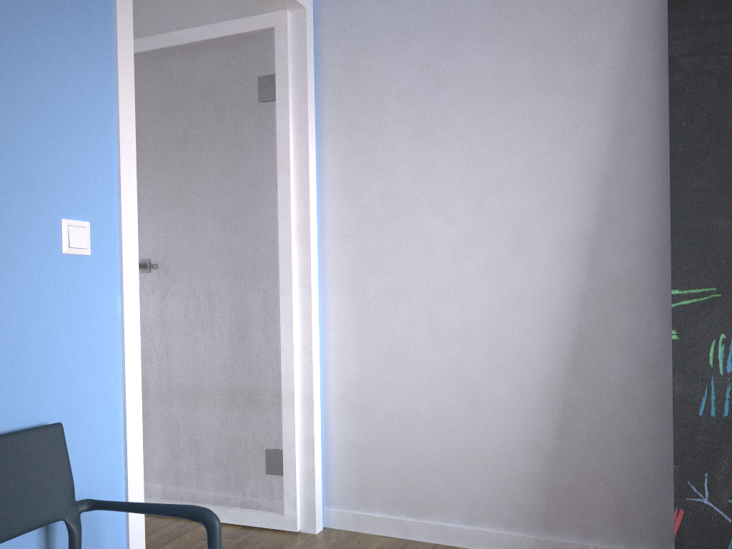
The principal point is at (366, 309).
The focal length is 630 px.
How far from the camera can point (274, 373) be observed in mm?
2550

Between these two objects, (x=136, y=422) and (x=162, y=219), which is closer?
(x=136, y=422)

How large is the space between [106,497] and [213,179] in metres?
1.47

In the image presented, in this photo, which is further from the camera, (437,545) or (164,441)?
(164,441)

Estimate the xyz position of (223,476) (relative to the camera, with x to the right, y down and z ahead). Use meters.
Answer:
(-0.60, 0.70, 2.64)

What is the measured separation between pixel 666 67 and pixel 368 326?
136 centimetres

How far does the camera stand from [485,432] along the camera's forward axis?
2316 millimetres

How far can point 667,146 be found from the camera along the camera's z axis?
80.8 inches

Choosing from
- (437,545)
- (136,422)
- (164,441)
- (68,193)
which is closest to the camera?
(68,193)

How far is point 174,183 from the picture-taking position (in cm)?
270

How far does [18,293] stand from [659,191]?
6.15ft

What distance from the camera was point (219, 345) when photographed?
104 inches

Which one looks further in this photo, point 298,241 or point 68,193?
point 298,241

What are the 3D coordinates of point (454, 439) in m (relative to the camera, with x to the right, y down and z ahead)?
(0.33, 0.49, 2.37)

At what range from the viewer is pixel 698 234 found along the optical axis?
1.91 metres

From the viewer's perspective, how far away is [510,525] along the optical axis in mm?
2288

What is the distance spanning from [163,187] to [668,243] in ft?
6.53

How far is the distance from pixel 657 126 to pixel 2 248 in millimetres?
1919

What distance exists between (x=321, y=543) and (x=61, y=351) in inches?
53.6

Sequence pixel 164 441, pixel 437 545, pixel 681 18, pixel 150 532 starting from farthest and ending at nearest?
pixel 164 441, pixel 150 532, pixel 437 545, pixel 681 18

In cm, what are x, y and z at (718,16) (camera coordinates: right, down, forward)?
(108, -90, 193)

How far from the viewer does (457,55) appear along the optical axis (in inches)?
91.7

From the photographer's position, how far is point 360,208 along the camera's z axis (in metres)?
2.50
